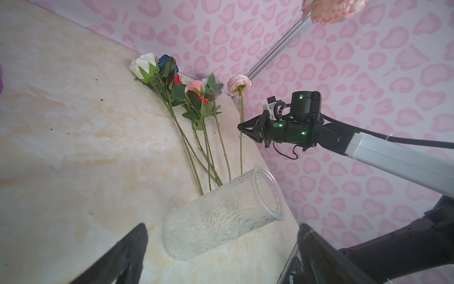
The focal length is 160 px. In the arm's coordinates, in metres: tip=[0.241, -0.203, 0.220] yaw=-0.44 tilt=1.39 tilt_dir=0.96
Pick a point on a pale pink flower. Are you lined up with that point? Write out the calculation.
Pale pink flower: pixel (328, 11)
Going straight down, the gripper lands: below the picture
Offset right in the picture ~ 0.023 m
Offset up in the picture ~ 0.170 m
Picture right, in the arm's axes = (cos(yaw), sin(yaw)) = (cos(-0.44), sin(-0.44)) = (0.905, -0.426)
Picture up, in the arm's axes = (-sin(yaw), cos(yaw)) = (0.426, 0.905)
Move = offset right * picture right + offset up * picture up = 0.023 * (0.905, -0.426) + 0.170 * (0.426, 0.905) = (0.093, 0.144) m
Target = tip + move = (0.241, -0.203) + (0.093, 0.144) = (0.334, -0.059) m
Length of the move = sqrt(0.093**2 + 0.144**2) = 0.171 m
Lined up (within 0.02 m)? 0.171 >= 0.02, so no
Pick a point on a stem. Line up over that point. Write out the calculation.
Stem: pixel (227, 161)
Going straight down, the gripper lands: below the picture
Offset right in the picture ~ 0.225 m
Offset up in the picture ~ 0.328 m
Picture right, in the arm's axes = (cos(yaw), sin(yaw)) = (cos(-0.44), sin(-0.44)) = (0.905, -0.426)
Picture up, in the arm's axes = (-sin(yaw), cos(yaw)) = (0.426, 0.905)
Move = offset right * picture right + offset up * picture up = 0.225 * (0.905, -0.426) + 0.328 * (0.426, 0.905) = (0.343, 0.201) m
Target = tip + move = (0.241, -0.203) + (0.343, 0.201) = (0.584, -0.002) m
Length of the move = sqrt(0.343**2 + 0.201**2) = 0.398 m
Lined up already (within 0.02 m)? 0.398 >= 0.02, so no
